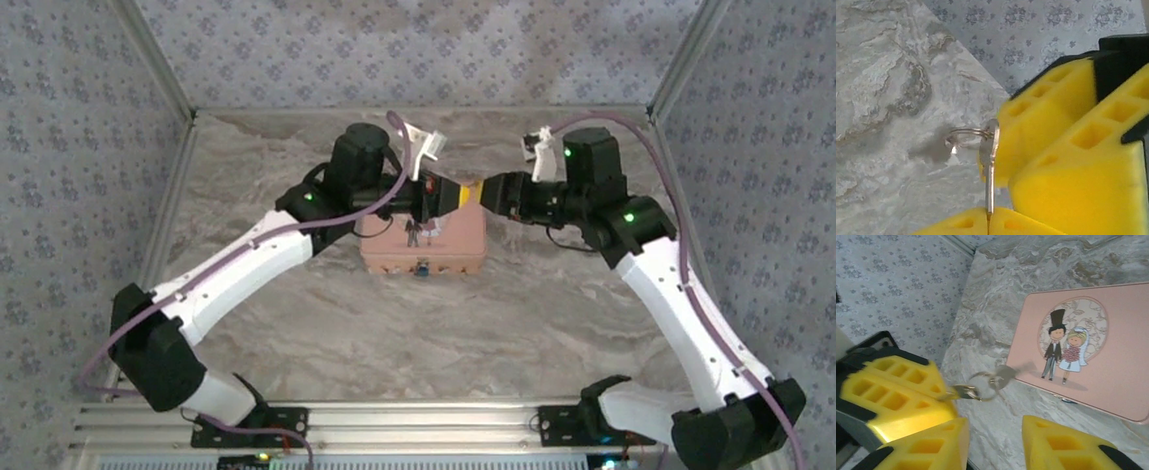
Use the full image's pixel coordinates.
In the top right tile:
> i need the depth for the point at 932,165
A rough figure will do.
467 mm
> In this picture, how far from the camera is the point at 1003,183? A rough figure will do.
129 mm
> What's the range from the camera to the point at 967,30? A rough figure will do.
699 mm
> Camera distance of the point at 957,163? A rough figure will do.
498 mm
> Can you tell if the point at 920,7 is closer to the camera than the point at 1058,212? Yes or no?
no
